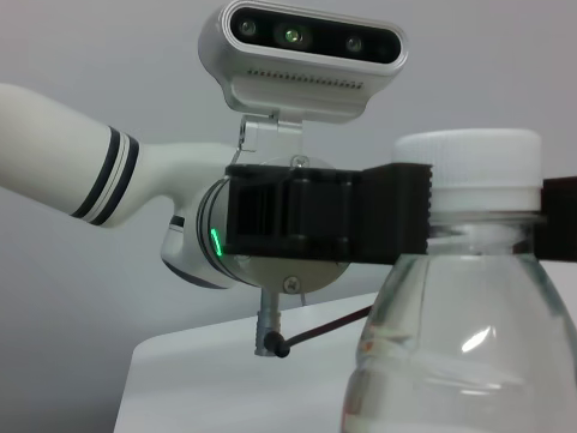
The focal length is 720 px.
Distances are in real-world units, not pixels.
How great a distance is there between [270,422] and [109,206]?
248mm

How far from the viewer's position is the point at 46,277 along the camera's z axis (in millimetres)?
767

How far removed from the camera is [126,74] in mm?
740

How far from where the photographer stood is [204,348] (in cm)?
73.4

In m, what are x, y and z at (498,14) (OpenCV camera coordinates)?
(0.215, -0.207, 0.761)

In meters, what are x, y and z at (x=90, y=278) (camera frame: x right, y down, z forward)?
(-0.212, 0.067, 0.773)

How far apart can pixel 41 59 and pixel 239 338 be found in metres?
0.345

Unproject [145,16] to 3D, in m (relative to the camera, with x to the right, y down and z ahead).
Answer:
(-0.142, -0.200, 0.727)

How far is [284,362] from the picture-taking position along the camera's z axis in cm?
67.5

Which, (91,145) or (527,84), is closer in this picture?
(91,145)

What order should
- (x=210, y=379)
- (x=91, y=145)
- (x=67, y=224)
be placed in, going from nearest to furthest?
1. (x=91, y=145)
2. (x=210, y=379)
3. (x=67, y=224)

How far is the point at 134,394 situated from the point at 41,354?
0.587ft

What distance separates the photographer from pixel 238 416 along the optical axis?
591 millimetres

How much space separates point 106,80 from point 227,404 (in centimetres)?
34.9

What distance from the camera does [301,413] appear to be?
0.583 metres

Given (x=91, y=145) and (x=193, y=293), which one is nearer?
(x=91, y=145)

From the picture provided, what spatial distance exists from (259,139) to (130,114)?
426 mm

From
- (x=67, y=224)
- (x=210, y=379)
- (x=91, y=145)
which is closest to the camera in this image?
(x=91, y=145)

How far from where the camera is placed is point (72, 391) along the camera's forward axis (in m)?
0.801

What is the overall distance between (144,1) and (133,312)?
32.5cm

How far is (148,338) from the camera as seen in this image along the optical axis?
79.6cm

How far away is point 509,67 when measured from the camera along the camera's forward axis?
2.548ft

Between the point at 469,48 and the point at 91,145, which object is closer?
the point at 91,145
